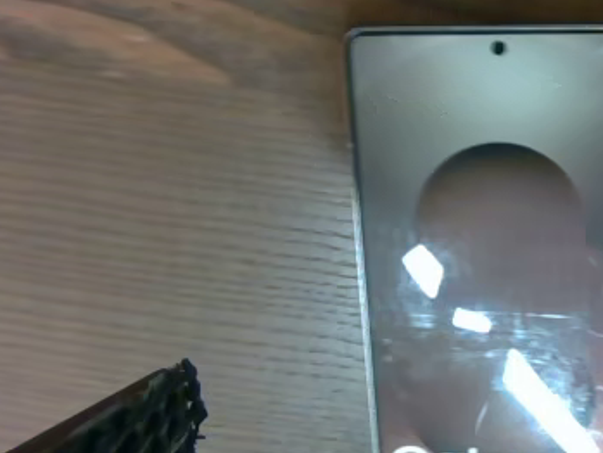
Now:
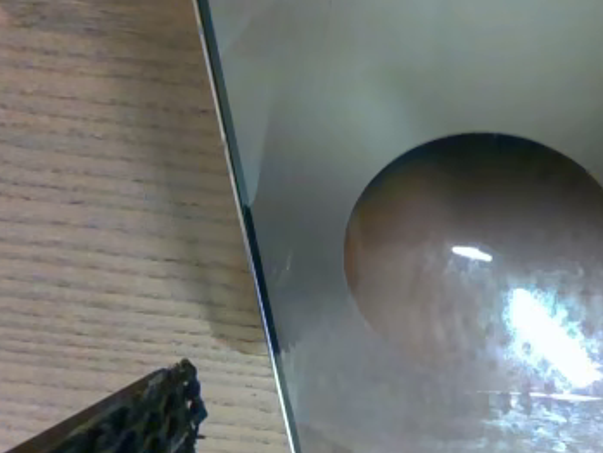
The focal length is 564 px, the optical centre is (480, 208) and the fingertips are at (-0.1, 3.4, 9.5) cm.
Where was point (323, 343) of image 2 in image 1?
[398, 280]
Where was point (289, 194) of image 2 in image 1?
[385, 179]
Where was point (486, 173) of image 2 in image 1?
[499, 167]
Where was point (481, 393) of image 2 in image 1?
[495, 314]
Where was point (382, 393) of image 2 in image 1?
[431, 316]
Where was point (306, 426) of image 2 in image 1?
[379, 342]
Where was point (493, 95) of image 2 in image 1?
[503, 122]
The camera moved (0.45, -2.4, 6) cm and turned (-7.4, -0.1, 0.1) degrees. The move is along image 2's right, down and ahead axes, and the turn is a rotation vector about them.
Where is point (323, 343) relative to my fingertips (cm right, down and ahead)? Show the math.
In image 1: (398, 280)
Lens distortion: small
Without the rotation = (398, 280) rotated by (7.4, 0.1, -0.1) degrees = (400, 207)
Disparity in y = 207 − 343 = -136 px
Pixels from centre = 207 − 208 = -1 px
Depth = (focal length × move down − pixels from centre × move ahead) / disparity = (564 × (-2.4) − (-1) × 6) / (-136) = (-1353.6 − (-6)) / (-136) = -1347.6 / (-136) = 9.9 cm
Right of the camera = (x − centre x) × depth / focal length = (323 − 480) × 9.9 / 564 = -2.8 cm
Down from the camera = (y − centre y) × depth / focal length = (343 − 208) × 9.9 / 564 = 2.4 cm
From the fingertips = (right, down, depth) − fingertips = (-2.8, 2.4, 9.9) − (-0.1, 3.4, 9.5) = (-2.7, -1.0, 0.4) cm
Would closing now pinch that exact spot? maybe
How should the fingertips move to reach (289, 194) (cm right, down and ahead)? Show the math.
In image 1: (385, 179)
Lens distortion: small
Without the rotation = (385, 179) rotated by (7.4, 0.1, -0.1) degrees = (384, 105)
Disparity in x = 384 − 289 = 95 px
Pixels from centre = 384 − 480 = -96 px
Depth = (focal length × move right − pixels from centre × move ahead) / disparity = (564 × 0.45 − (-96) × 6) / 95 = (253.8 − (-576)) / 95 = 829.8 / 95 = 8.7 cm
Right of the camera = (x − centre x) × depth / focal length = (289 − 480) × 8.7 / 564 = -2.9 cm
Down from the camera = (y − centre y) × depth / focal length = (194 − 208) × 8.7 / 564 = -0.2 cm
From the fingertips = (right, down, depth) − fingertips = (-2.9, -0.2, 8.7) − (-0.1, 3.4, 9.5) = (-2.8, -3.6, -0.8) cm
Would closing now pinch that exact spot? no
